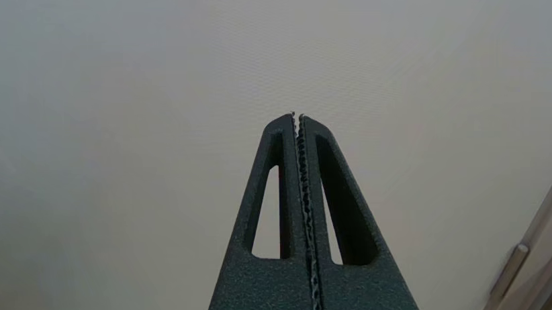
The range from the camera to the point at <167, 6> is 0.358 m.
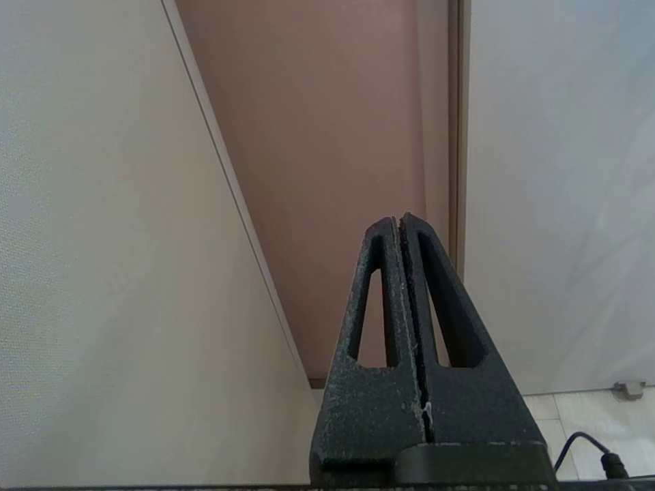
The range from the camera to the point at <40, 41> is 0.300 m.
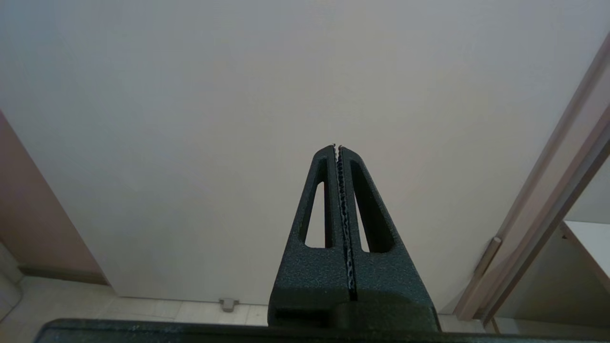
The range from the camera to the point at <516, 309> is 0.740 m.
